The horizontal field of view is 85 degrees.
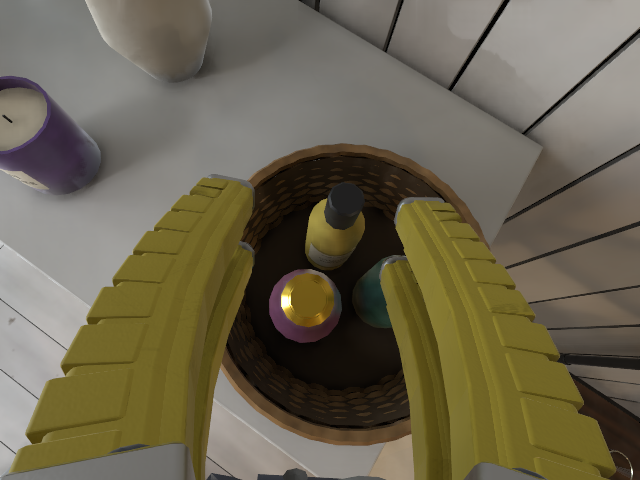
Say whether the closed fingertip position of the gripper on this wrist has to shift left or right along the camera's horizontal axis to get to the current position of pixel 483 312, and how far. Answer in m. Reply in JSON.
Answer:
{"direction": "right", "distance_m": 0.041}

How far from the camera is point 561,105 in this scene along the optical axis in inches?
15.45

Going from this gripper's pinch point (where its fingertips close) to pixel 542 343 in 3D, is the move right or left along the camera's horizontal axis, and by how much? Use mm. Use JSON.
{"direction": "right", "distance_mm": 51}

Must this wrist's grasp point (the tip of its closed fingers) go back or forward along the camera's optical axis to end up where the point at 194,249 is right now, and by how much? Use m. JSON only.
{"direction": "back", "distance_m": 0.051}

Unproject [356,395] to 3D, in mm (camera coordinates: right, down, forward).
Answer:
(34, 146, 327)

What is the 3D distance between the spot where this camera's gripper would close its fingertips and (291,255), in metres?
0.231

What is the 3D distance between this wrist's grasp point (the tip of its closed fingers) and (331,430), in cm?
18.6

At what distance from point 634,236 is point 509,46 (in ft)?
1.068

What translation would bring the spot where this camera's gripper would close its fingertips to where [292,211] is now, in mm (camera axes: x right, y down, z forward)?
(-31, -32, 242)

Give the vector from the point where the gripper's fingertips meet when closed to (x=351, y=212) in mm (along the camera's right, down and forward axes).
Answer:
(21, -19, 93)

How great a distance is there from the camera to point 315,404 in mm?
299

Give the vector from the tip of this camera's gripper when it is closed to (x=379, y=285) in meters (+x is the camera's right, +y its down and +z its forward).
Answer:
(0.047, 0.037, 0.134)

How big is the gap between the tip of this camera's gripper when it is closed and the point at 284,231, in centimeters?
23.8

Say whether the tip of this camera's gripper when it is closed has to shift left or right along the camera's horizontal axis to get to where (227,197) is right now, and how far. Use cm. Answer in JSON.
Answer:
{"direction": "left", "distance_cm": 3.3}

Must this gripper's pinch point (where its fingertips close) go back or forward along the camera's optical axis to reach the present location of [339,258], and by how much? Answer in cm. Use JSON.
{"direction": "forward", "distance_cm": 16.9}

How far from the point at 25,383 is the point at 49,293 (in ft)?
0.868

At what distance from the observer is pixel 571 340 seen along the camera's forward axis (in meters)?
0.843

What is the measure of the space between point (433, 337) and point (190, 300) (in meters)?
0.081

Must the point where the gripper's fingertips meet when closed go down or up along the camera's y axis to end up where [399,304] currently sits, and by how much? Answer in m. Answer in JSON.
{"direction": "down", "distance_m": 0.025}

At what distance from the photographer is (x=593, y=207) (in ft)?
1.580
